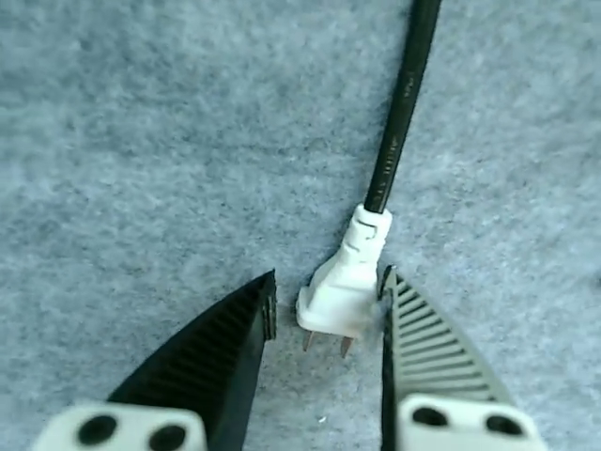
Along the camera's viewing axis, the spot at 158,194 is 10.6 cm out.
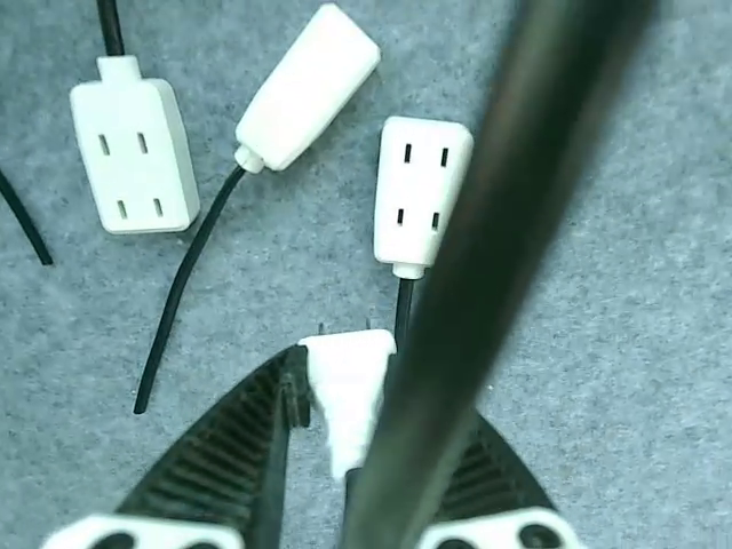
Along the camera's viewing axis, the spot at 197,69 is 17.7 cm out.
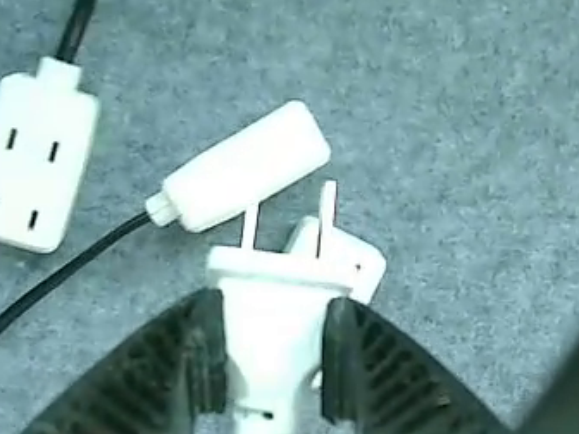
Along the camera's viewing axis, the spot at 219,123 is 25.5 cm out.
